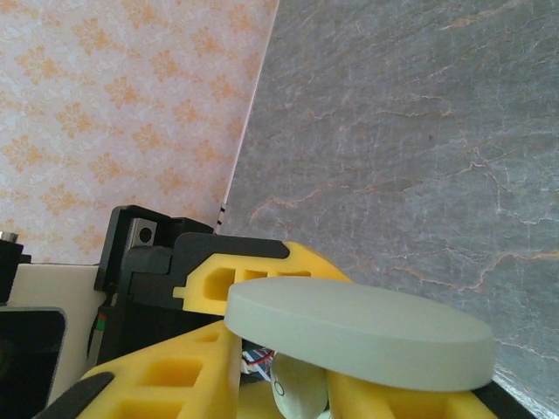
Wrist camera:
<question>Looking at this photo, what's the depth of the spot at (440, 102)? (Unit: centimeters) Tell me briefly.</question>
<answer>Roughly 38.0 centimetres from the viewpoint.</answer>
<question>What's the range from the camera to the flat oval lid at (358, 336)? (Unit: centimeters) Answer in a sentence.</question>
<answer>I'd estimate 5.7 centimetres.</answer>
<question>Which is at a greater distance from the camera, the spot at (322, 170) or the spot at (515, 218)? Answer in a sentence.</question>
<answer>The spot at (322, 170) is deeper.</answer>
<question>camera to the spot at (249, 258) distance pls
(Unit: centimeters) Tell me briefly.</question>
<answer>Depth: 11.1 centimetres.</answer>
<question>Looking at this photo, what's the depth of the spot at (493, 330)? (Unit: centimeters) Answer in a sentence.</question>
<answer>That's 31.4 centimetres.</answer>
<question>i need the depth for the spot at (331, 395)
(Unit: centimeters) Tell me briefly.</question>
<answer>Around 8.5 centimetres.</answer>
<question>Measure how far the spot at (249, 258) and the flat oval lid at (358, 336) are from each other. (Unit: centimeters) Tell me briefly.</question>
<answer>Roughly 5.9 centimetres.</answer>
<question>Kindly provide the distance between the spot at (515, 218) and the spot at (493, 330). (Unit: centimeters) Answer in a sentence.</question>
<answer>The distance is about 10.6 centimetres.</answer>
